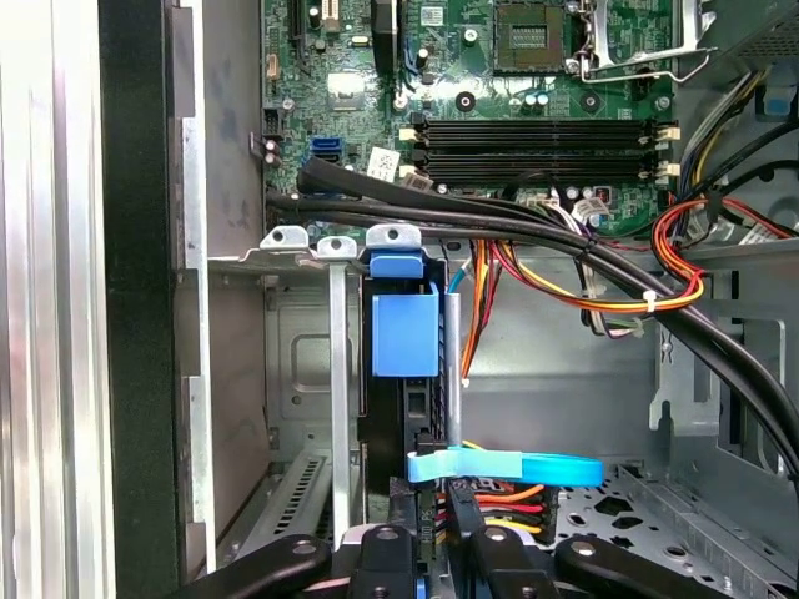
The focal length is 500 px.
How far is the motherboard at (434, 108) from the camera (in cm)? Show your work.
Physical size ≈ 24.0 cm
Edge pixels: (264, 98), (670, 122)
Size in pixels = sqrt((670 - 264)^2 + (122 - 98)^2) = 407 px
Distance from the camera = focal length * physical size / size in pixels = 500 * 24.0 / 407 = 29.5 cm
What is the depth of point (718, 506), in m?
0.261
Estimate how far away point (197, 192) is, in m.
0.145
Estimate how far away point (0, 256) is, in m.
0.311
